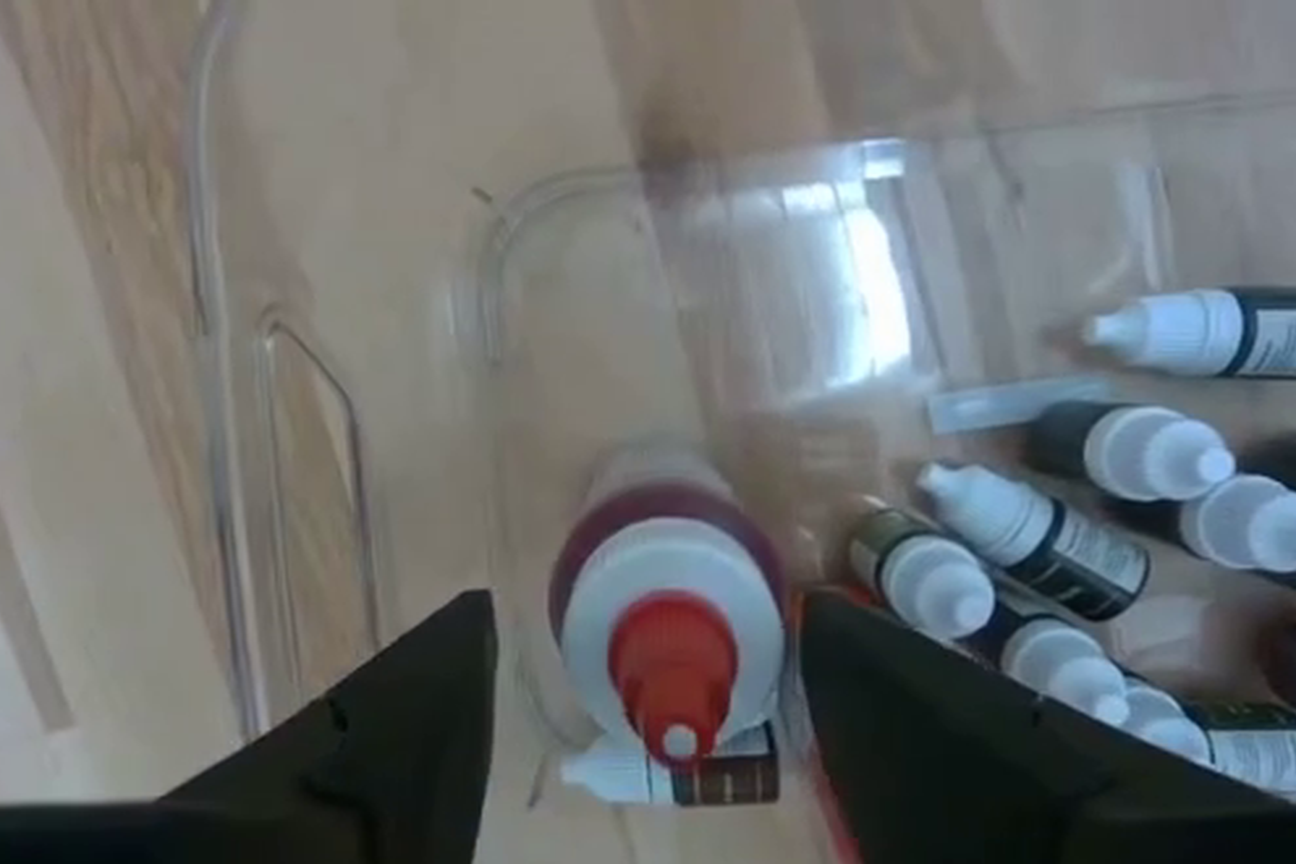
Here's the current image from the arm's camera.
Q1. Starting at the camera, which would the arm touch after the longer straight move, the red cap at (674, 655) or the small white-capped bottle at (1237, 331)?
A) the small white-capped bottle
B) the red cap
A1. A

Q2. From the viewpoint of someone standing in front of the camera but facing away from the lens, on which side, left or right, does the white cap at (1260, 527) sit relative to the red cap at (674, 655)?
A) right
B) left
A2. A

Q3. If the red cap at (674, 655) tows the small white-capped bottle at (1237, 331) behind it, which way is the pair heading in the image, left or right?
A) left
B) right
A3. A

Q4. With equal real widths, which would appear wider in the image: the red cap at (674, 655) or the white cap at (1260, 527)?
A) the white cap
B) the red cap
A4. B

